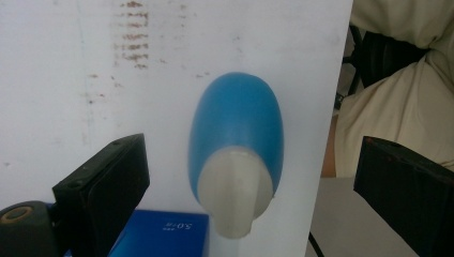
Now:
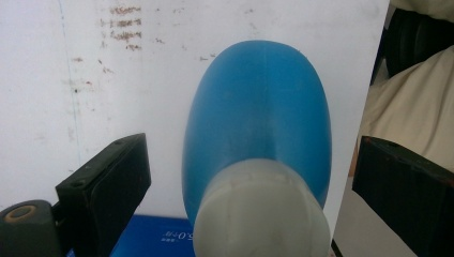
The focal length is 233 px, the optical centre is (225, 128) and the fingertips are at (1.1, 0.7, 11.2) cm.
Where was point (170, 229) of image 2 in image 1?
[170, 221]
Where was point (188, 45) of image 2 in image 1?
[187, 65]
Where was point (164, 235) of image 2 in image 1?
[165, 225]
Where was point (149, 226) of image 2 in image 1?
[151, 218]
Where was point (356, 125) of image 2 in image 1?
[325, 133]
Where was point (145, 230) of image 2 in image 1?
[148, 221]
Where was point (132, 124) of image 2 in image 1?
[138, 130]
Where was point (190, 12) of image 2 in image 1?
[188, 38]
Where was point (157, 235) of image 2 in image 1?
[160, 224]
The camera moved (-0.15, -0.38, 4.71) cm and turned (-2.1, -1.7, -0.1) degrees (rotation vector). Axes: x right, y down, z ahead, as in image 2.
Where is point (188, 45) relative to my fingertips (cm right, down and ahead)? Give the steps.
In image 1: (187, 65)
Lens distortion: small
Corrected for the turn = (187, 65) rotated by (2.1, 1.7, 0.1) degrees = (194, 56)
Disparity in y = 56 − 45 = 11 px
Pixels from centre = 56 − 128 = -72 px
Depth = (focal length × move down − pixels from centre × move ahead) / disparity = (233 × (-0.38) − (-72) × 4.71) / 11 = (-88.54 − (-339.12)) / 11 = 250.58 / 11 = 22.8 cm
Right of the camera = (x − centre x) × depth / focal length = (188 − 225) × 22.8 / 233 = -3.6 cm
Down from the camera = (y − centre y) × depth / focal length = (45 − 128) × 22.8 / 233 = -8.1 cm
From the fingertips = (right, down, depth) − fingertips = (-3.6, -8.1, 22.8) − (1.1, 0.7, 11.2) = (-4.7, -8.8, 11.6) cm
Between the fingers? no
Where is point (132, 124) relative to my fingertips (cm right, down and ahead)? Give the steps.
In image 1: (138, 130)
Lens distortion: small
Corrected for the turn = (138, 130) rotated by (2.1, 1.7, 0.1) degrees = (146, 121)
Disparity in x = 146 − 132 = 14 px
Pixels from centre = 146 − 225 = -79 px
Depth = (focal length × move right − pixels from centre × move ahead) / disparity = (233 × (-0.15) − (-79) × 4.71) / 14 = (-34.95 − (-372.09)) / 14 = 337.14 / 14 = 24.1 cm
Right of the camera ≈ -9.8 cm
Down from the camera ≈ -0.4 cm
From the fingertips = (right, down, depth) − fingertips = (-9.8, -0.4, 24.1) − (1.1, 0.7, 11.2) = (-10.9, -1.1, 12.9) cm
Between the fingers? no
